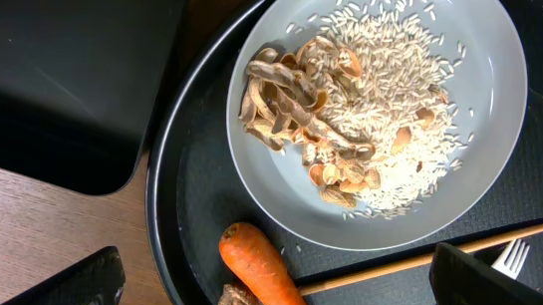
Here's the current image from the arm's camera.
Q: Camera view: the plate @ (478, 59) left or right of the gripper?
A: Right
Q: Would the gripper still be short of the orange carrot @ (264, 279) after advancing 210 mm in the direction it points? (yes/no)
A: No
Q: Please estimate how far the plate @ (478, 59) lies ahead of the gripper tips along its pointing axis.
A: 141 mm
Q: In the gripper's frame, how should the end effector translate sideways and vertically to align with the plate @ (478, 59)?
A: Right: 129 mm / up: 33 mm
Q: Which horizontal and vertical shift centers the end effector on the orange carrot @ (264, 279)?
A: Left: 10 mm / down: 106 mm
